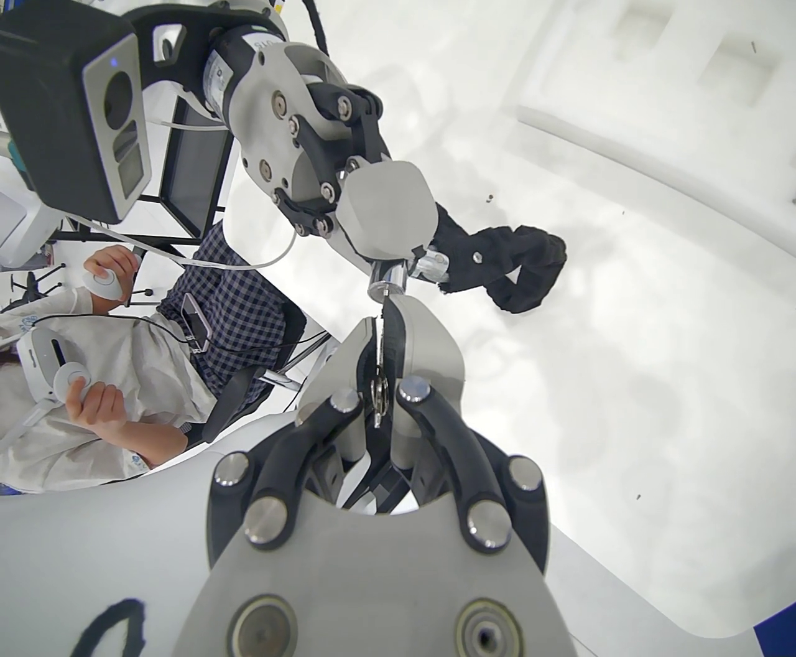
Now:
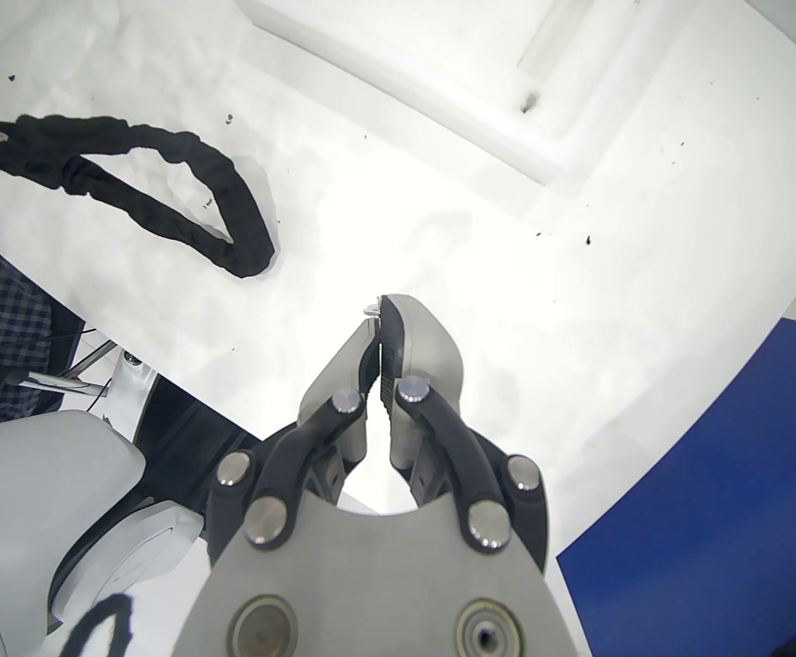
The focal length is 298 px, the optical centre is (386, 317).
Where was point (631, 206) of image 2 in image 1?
out of view
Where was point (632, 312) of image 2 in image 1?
out of view
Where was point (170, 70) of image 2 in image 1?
[441, 158]
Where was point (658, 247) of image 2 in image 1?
out of view
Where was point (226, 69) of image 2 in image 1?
[492, 158]
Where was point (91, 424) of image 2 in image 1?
hidden
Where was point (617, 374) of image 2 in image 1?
out of view
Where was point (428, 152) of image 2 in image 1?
[688, 229]
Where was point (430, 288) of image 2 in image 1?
[676, 353]
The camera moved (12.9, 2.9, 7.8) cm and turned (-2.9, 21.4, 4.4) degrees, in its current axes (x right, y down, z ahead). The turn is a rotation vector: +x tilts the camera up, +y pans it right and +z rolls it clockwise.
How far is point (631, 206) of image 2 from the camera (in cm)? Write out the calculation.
Match in image 1: out of view, so can't triangulate
Depth: about 23.7 cm
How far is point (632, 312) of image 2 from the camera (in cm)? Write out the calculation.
Match in image 1: out of view, so can't triangulate
Depth: about 25.4 cm
